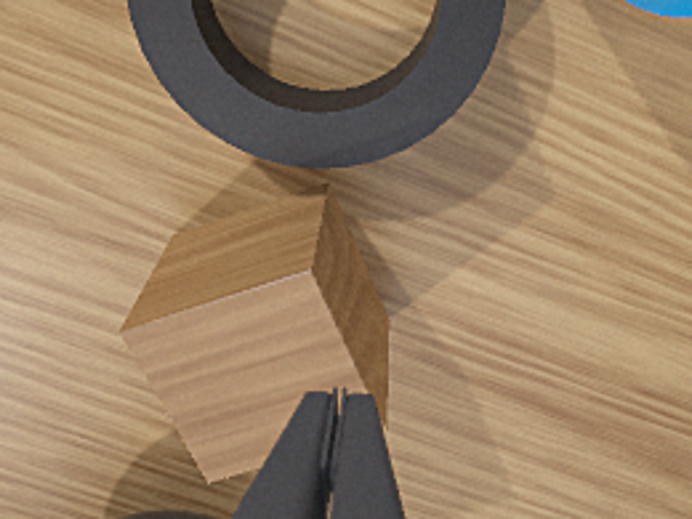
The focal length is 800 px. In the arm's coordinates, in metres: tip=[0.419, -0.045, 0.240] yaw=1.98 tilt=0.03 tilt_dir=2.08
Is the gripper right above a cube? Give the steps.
Cube: pixel (259, 326)
Spot straight below the gripper: (370, 111)
Gap right in the picture ≈ -0.031 m
Gap up in the picture ≈ -0.055 m
Picture right, in the arm's axes = (cos(yaw), sin(yaw)) = (cos(1.98), sin(1.98)) = (-0.398, 0.917)
Picture up, in the arm's axes = (-sin(yaw), cos(yaw)) = (-0.917, -0.398)
Move = gap right · picture right + gap up · picture up = -0.031 · (-0.398, 0.917) + (-0.055) · (-0.917, -0.398) = (0.063, -0.007) m
Goal = tip + move = (0.419, -0.045) + (0.063, -0.007) = (0.482, -0.052) m
Distance to move = √(0.063² + (-0.007)²) = 0.063 m
Lined up (within 0.02 m)? 0.063 ≥ 0.02, so no
